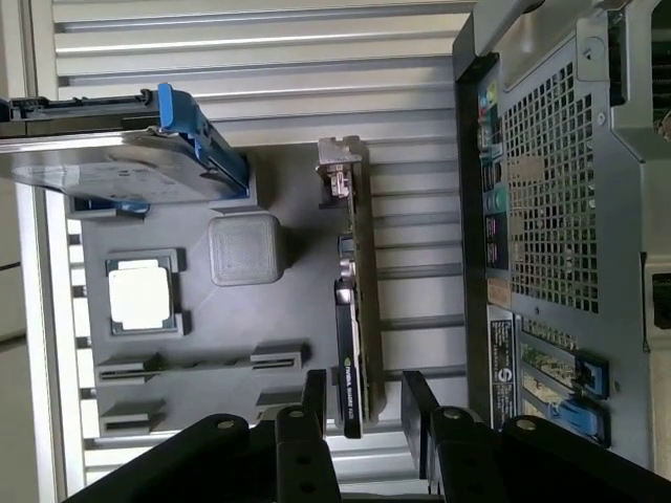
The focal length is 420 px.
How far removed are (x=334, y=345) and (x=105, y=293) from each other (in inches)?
6.90

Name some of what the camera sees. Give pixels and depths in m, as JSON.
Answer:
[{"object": "square processor chip", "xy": [142, 294], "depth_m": 0.293}, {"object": "rounded grey post", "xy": [243, 250], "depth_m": 0.171}, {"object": "silver end bracket", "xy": [338, 151], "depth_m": 0.189}, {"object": "grey tray", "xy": [288, 304], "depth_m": 0.309}, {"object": "silver hard drive", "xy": [116, 169], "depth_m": 0.195}]

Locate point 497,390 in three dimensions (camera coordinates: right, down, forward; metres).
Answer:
(0.117, 0.098, 0.300)

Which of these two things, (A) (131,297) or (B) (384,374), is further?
(B) (384,374)

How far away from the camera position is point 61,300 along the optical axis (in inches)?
12.35

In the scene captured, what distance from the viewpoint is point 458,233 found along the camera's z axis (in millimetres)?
315

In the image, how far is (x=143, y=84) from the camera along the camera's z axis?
311mm

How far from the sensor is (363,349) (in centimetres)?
23.8

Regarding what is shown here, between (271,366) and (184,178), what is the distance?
0.14 metres

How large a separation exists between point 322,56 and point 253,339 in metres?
0.22

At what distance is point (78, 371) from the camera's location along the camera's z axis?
317 mm

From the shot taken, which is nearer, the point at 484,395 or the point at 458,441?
the point at 458,441

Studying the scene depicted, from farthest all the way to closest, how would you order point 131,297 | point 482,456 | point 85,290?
point 85,290, point 131,297, point 482,456

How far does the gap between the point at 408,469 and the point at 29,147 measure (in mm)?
317

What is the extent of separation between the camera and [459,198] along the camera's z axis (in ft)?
0.97

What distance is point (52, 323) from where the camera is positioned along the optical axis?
1.039 feet

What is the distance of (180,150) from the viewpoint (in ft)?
0.58

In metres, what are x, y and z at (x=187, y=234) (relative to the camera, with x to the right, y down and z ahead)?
(-0.110, -0.016, 0.306)
